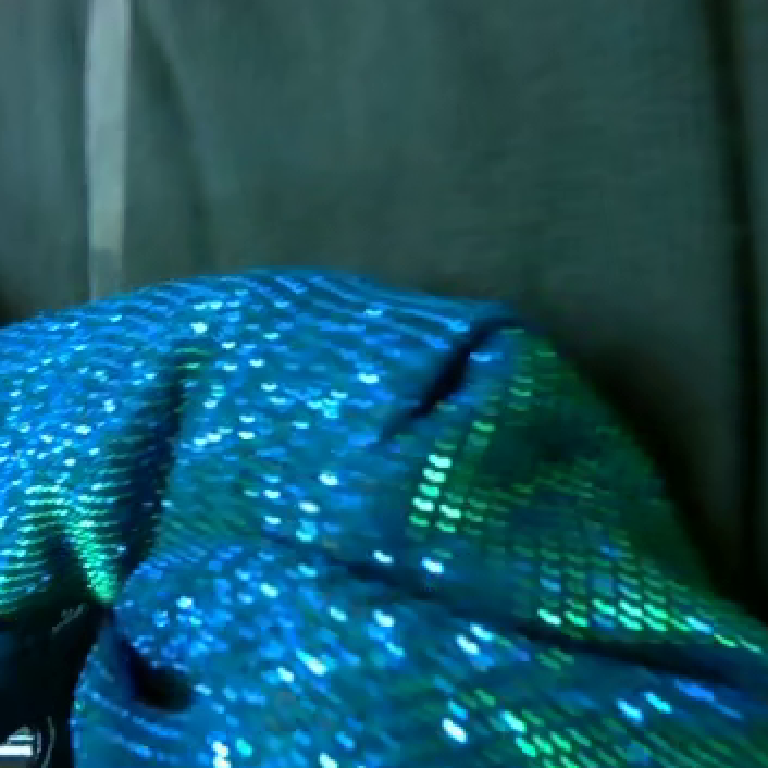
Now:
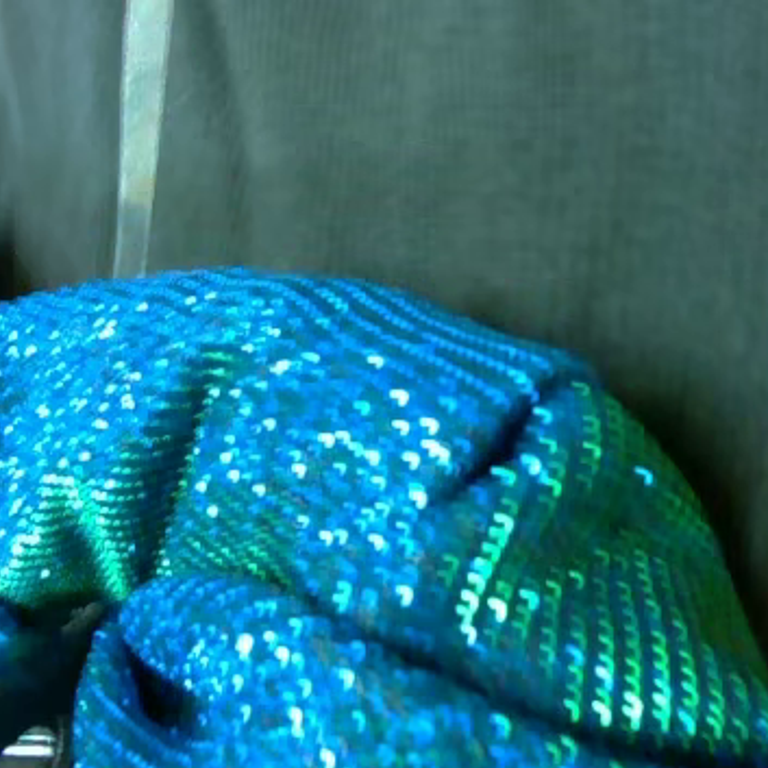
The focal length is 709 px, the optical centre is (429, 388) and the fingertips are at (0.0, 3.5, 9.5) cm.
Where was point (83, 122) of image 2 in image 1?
[54, 179]
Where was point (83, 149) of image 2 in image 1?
[55, 205]
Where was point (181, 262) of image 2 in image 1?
[151, 283]
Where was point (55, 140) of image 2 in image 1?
[29, 199]
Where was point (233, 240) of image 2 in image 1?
[200, 270]
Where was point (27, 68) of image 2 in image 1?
out of view
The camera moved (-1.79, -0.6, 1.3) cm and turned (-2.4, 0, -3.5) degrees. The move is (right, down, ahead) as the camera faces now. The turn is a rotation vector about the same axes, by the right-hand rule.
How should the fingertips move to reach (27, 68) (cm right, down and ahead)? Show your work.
In image 1: out of view, so can't triangulate
Depth by eye: about 24.6 cm
Right of the camera: about -14.1 cm
Down from the camera: about -11.3 cm
From the fingertips = (right, down, depth) - fingertips = (-14.1, -11.3, 24.6) - (0.0, 3.5, 9.5) = (-14.1, -14.8, 15.1) cm
Between the fingers? no
